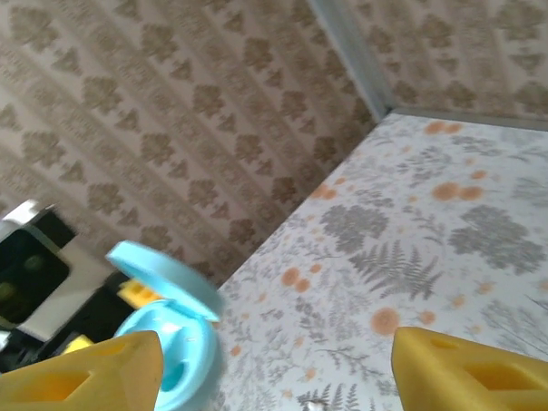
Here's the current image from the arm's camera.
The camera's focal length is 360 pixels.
Quick one: depth of the spot at (453,34)? I need it in centimetres. No need to be exact. 59 cm
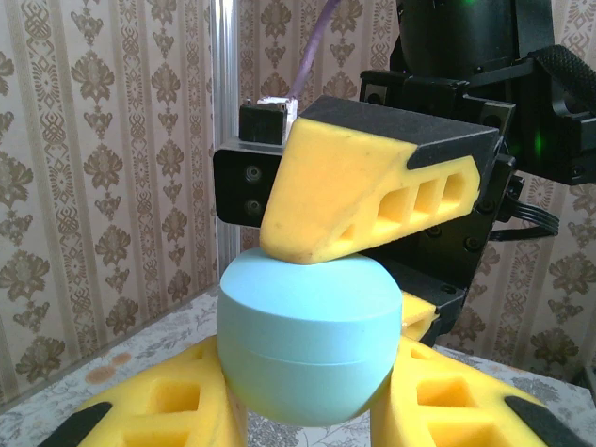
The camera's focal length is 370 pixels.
Quick one: depth of the spot at (344,197)? I need it in centimetres. No need to be exact. 8 cm
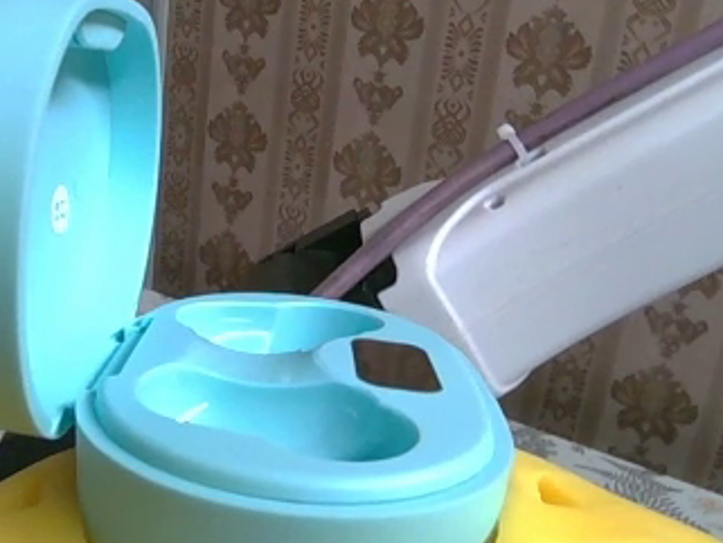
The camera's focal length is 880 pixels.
Quick one: depth of the spot at (179,325)? I need it in centimetres. No need to be exact. 10 cm
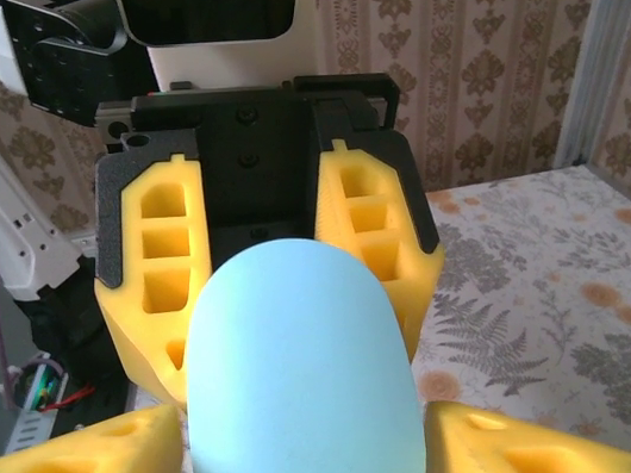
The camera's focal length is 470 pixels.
Quick one: depth of the spot at (462,371)? I need it in centimetres. No need to be exact. 49 cm
